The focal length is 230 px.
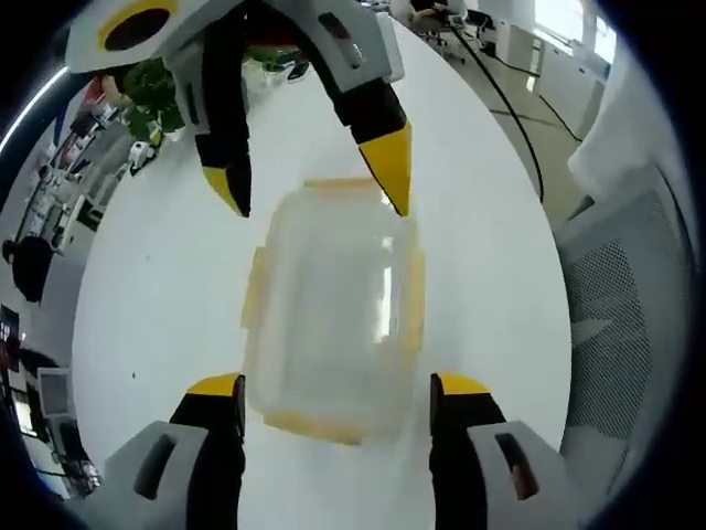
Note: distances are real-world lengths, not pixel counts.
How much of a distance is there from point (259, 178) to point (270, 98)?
289 mm

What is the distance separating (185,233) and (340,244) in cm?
26.2

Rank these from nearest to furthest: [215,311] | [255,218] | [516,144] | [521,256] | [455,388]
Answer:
[455,388] → [521,256] → [215,311] → [255,218] → [516,144]

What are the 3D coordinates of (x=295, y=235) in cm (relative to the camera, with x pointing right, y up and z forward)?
(-5.9, 3.5, 25.3)

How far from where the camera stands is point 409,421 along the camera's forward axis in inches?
6.41

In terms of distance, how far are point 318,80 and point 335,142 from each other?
28.1 centimetres

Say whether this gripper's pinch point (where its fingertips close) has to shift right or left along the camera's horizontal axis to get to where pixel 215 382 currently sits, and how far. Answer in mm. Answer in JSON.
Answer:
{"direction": "left", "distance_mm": 53}

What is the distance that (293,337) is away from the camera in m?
0.211

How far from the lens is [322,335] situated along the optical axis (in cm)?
20.7

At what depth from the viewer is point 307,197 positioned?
0.271 m

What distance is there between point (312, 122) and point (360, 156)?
0.136 m

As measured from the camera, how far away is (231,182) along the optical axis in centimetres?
12.6

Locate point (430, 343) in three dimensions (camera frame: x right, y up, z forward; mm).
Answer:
(71, -66, 185)

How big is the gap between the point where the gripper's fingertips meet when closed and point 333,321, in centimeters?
8.6

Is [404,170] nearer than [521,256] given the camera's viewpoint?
Yes

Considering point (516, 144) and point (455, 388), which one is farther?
point (516, 144)

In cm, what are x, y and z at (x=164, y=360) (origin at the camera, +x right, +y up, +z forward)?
(-25.7, -13.0, 23.3)

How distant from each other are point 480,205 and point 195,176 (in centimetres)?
47.9

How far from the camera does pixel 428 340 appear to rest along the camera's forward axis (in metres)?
0.186

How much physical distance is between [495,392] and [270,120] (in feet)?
1.730

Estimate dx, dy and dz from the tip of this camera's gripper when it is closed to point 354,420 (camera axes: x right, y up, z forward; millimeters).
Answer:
(8, -82, 48)

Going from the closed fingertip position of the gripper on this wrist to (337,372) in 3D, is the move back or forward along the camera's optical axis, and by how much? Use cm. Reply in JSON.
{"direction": "forward", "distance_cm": 6.7}

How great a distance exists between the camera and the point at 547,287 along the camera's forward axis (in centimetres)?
17.3

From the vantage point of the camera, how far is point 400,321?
19.7 cm

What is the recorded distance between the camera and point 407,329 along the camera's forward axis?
7.62 inches

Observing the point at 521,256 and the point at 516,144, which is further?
the point at 516,144

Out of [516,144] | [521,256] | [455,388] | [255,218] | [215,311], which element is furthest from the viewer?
[516,144]
